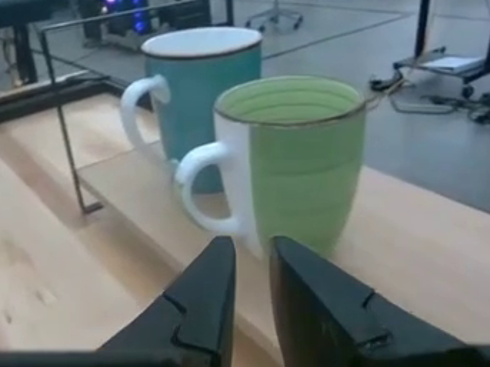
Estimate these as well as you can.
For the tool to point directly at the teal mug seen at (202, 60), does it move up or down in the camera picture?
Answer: Up.
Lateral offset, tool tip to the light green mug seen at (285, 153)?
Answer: 1.2 in to the right.
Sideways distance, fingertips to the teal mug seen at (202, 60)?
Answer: 0.5 in to the left.
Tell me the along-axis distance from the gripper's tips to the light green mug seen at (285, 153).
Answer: Around 5.1 in.
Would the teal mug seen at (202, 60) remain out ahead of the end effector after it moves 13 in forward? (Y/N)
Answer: N.
